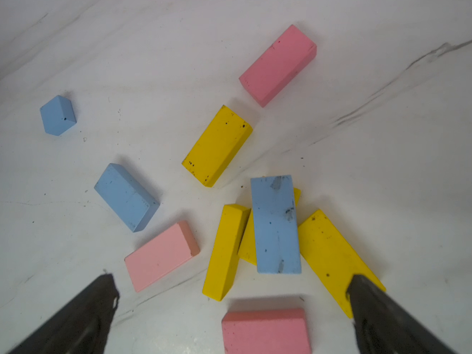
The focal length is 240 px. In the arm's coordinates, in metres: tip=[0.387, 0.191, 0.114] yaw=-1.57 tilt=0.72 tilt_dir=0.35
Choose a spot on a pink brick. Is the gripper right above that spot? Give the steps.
Pink brick: pixel (264, 337)
Where the gripper would land: (260, 257)
Offset right in the picture: about 0.000 m
Offset up in the picture: about -0.052 m
Picture right, in the arm's axes = (cos(yaw), sin(yaw)) = (cos(-1.57), sin(-1.57)) = (0.001, -1.000)
Picture up, in the arm's axes = (-sin(yaw), cos(yaw)) = (1.000, 0.001)
Move = offset right * picture right + offset up * picture up = 0.000 * (0.001, -1.000) + (-0.052) * (1.000, 0.001) = (-0.052, 0.000) m
Goal = tip + move = (0.387, 0.191) + (-0.052, 0.000) = (0.335, 0.191) m
Length of the move = sqrt((-0.052)^2 + 0.000^2) = 0.052 m
Lined up (within 0.02 m)? 0.052 >= 0.02, so no
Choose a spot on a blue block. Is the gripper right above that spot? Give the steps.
Blue block: pixel (121, 191)
Where the gripper would land: (260, 257)
Offset right in the picture: about -0.129 m
Offset up in the picture: about 0.043 m
Picture right, in the arm's axes = (cos(yaw), sin(yaw)) = (cos(-1.57), sin(-1.57)) = (0.001, -1.000)
Picture up, in the arm's axes = (-sin(yaw), cos(yaw)) = (1.000, 0.001)
Move = offset right * picture right + offset up * picture up = -0.129 * (0.001, -1.000) + 0.043 * (1.000, 0.001) = (0.043, 0.129) m
Goal = tip + move = (0.387, 0.191) + (0.043, 0.129) = (0.430, 0.320) m
Length of the move = sqrt(0.043^2 + 0.129^2) = 0.136 m
Lined up (within 0.02 m)? 0.136 >= 0.02, so no
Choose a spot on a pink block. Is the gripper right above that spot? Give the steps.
Pink block: pixel (291, 52)
Where the gripper would land: (260, 257)
Offset right in the picture: about 0.026 m
Offset up in the picture: about 0.146 m
Picture right, in the arm's axes = (cos(yaw), sin(yaw)) = (cos(-1.57), sin(-1.57)) = (0.001, -1.000)
Picture up, in the arm's axes = (-sin(yaw), cos(yaw)) = (1.000, 0.001)
Move = offset right * picture right + offset up * picture up = 0.026 * (0.001, -1.000) + 0.146 * (1.000, 0.001) = (0.146, -0.026) m
Goal = tip + move = (0.387, 0.191) + (0.146, -0.026) = (0.533, 0.165) m
Length of the move = sqrt(0.146^2 + (-0.026)^2) = 0.148 m
Lined up (within 0.02 m)? 0.148 >= 0.02, so no
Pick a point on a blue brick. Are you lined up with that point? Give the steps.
Blue brick: pixel (57, 115)
Where the gripper would land: (260, 257)
Offset right in the picture: about -0.218 m
Offset up in the picture: about 0.119 m
Picture right, in the arm's axes = (cos(yaw), sin(yaw)) = (cos(-1.57), sin(-1.57)) = (0.001, -1.000)
Picture up, in the arm's axes = (-sin(yaw), cos(yaw)) = (1.000, 0.001)
Move = offset right * picture right + offset up * picture up = -0.218 * (0.001, -1.000) + 0.119 * (1.000, 0.001) = (0.119, 0.218) m
Goal = tip + move = (0.387, 0.191) + (0.119, 0.218) = (0.506, 0.409) m
Length of the move = sqrt(0.119^2 + 0.218^2) = 0.248 m
Lined up (within 0.02 m)? 0.248 >= 0.02, so no
